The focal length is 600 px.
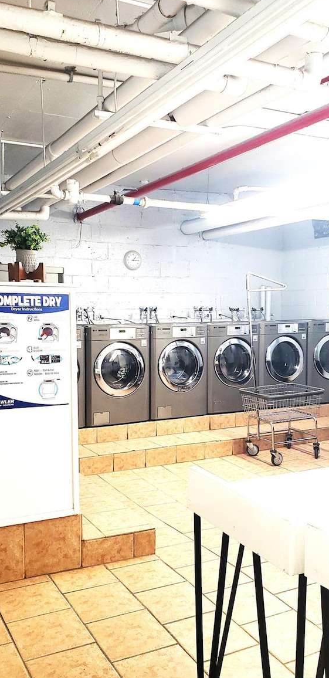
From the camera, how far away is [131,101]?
335 cm

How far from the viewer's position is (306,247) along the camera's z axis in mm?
8572

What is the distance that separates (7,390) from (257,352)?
4.41 meters

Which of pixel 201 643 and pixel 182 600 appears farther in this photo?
pixel 182 600

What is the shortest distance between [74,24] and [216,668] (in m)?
2.49

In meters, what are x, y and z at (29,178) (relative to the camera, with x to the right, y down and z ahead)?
(-1.21, -1.44, 5.35)

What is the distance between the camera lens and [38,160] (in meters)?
5.00

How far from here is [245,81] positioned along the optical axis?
3153 mm

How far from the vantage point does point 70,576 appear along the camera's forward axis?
3.14m

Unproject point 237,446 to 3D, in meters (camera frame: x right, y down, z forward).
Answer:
(0.74, 1.10, 6.08)

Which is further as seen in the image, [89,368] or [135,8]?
[89,368]

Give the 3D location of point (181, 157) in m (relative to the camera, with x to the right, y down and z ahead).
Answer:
(0.18, -1.93, 6.38)

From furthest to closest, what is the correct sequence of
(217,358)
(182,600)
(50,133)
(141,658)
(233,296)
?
1. (233,296)
2. (217,358)
3. (50,133)
4. (182,600)
5. (141,658)

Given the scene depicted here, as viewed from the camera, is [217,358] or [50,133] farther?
[217,358]

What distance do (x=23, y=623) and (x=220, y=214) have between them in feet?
14.8

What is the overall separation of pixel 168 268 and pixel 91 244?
1.14m

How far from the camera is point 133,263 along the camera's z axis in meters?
7.91

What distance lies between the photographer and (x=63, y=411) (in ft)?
10.3

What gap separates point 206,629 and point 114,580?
0.64m

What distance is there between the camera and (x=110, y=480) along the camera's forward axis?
506 centimetres

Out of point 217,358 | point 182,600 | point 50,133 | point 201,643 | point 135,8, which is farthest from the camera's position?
point 217,358

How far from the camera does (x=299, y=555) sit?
1372 mm

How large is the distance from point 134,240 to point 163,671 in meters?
6.21
